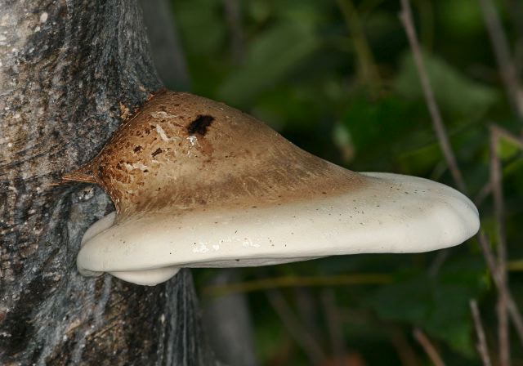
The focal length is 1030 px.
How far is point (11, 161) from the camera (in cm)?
34.9
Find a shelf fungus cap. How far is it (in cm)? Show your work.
Pixel: (247, 198)
Edges: (67, 179), (476, 215)
Apparent size = √((476 − 67)² + (215 − 179)²) = 411 px
Actual size ≈ 14.0 cm
Depth = focal length × actual size ÷ apparent size = 1030 × 14.0 ÷ 411 = 35.1 cm
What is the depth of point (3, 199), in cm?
35.0
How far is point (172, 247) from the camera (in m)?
0.330
